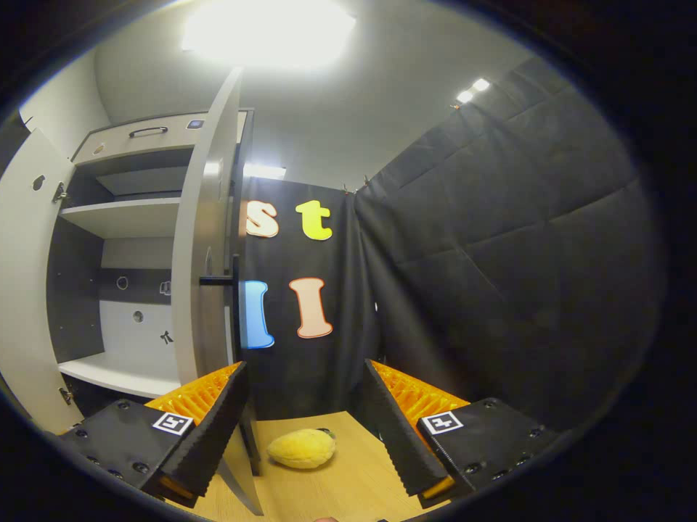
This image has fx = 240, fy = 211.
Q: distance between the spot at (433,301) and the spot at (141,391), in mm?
Roughly 1054 mm
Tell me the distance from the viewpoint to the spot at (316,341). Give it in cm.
Roughly 103.0 cm
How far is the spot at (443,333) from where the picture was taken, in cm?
Roughly 87.8 cm
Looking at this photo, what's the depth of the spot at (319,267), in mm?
Roughly 1159 mm
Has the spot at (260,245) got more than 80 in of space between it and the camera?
Nope
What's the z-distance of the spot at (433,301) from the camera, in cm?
Roughly 93.4 cm
